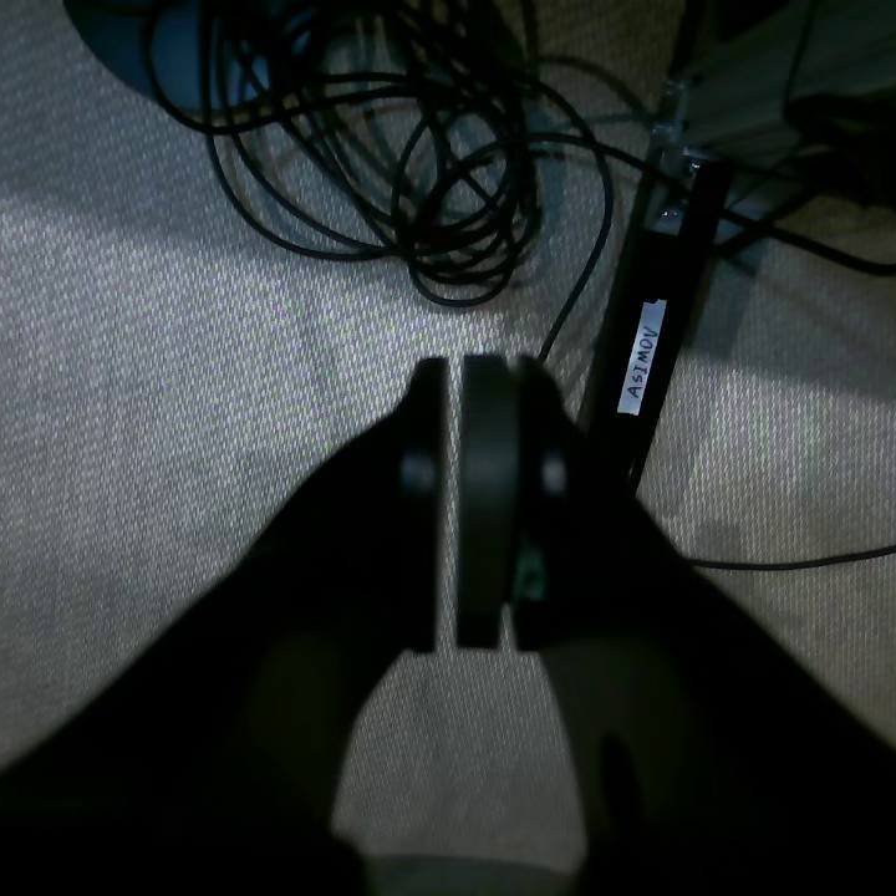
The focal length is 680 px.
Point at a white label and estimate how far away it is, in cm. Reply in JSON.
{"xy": [651, 336], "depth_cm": 65.8}
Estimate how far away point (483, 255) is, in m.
0.69
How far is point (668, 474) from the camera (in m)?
0.77
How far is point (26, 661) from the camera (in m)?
0.86
